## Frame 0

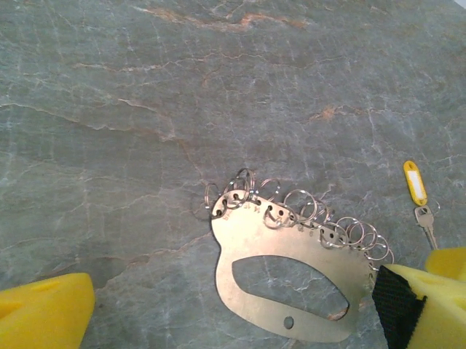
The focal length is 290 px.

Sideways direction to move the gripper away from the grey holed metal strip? left
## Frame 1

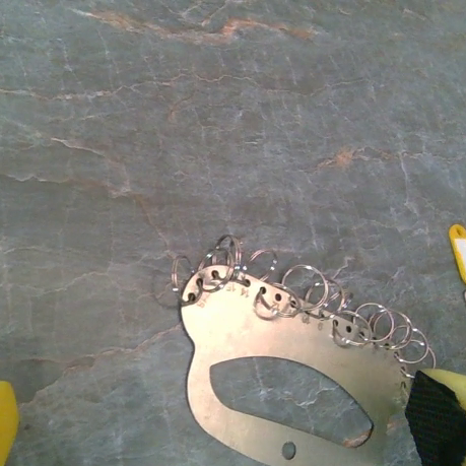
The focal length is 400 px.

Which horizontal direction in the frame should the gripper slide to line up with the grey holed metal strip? right
